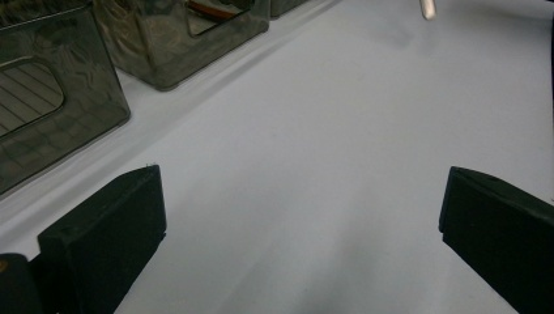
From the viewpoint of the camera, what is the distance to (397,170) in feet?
0.590

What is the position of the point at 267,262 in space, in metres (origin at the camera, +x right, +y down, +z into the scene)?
(-0.004, 0.051, 0.136)

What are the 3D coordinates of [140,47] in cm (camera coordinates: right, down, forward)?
(-9.6, -7.7, 20.0)

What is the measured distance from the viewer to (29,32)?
13.1cm

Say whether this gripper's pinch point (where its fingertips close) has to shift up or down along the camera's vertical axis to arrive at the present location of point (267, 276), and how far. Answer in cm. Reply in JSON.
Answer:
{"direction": "down", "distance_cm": 4.9}

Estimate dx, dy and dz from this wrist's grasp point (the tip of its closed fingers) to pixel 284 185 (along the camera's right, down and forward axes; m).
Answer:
(-0.006, 0.010, 0.056)

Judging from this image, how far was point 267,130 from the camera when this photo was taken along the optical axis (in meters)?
0.200

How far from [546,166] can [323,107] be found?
0.156 meters

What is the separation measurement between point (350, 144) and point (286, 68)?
0.104 m

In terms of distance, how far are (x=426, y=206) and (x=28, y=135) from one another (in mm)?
224

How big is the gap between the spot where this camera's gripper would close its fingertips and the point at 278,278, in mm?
54

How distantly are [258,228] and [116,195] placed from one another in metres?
0.089

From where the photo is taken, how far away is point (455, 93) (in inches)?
9.59

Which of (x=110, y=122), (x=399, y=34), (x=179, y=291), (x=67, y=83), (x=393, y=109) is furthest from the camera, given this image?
(x=399, y=34)

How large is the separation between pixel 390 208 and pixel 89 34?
0.192 m

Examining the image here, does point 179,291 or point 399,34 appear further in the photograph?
point 399,34

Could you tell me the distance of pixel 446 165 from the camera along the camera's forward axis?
186 mm

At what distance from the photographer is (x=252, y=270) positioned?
13.3 cm

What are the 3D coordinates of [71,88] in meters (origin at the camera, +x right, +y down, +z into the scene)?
(-0.115, -0.038, 0.157)

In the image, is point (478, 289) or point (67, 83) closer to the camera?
point (478, 289)

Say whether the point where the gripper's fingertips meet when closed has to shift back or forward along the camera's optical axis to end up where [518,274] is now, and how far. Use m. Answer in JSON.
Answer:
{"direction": "back", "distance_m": 0.049}

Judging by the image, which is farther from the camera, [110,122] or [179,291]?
[110,122]

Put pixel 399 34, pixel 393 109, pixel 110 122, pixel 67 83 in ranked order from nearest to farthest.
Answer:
pixel 67 83
pixel 110 122
pixel 393 109
pixel 399 34

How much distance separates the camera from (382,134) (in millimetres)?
203

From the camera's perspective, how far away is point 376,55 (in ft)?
0.923

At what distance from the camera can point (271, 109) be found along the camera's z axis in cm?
21.6

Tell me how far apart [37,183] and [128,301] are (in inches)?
3.79
